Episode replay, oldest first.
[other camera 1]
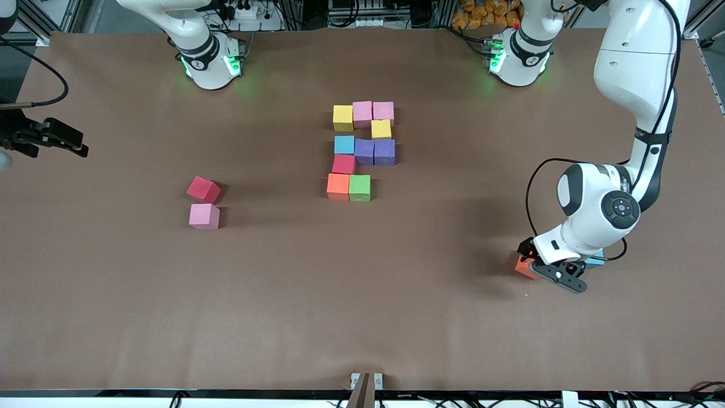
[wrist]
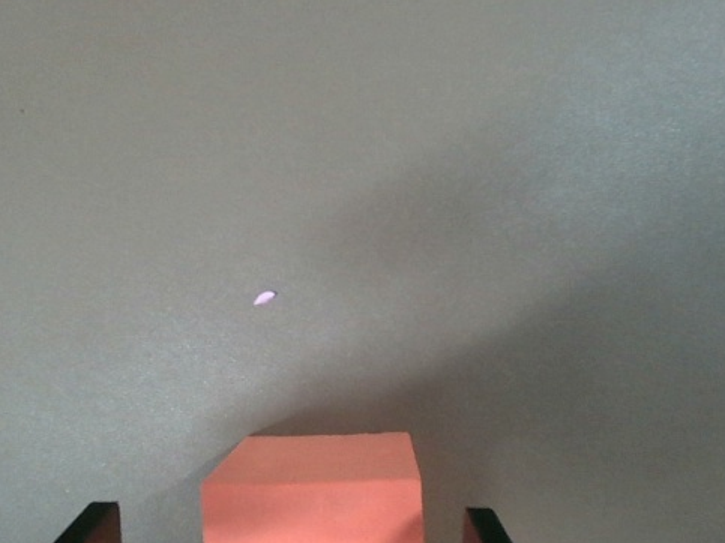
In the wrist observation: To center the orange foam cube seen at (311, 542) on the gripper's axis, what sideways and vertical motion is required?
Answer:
Right: 0.5 cm, down: 0.1 cm
